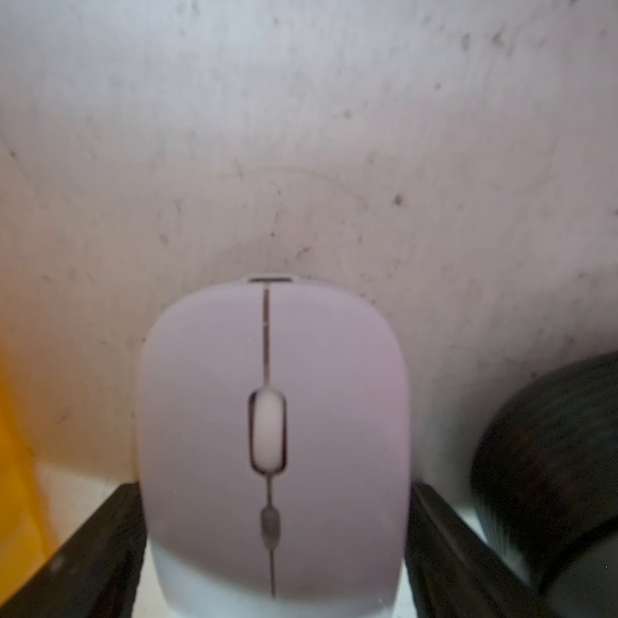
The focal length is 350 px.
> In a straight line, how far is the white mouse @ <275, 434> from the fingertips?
1.5 in
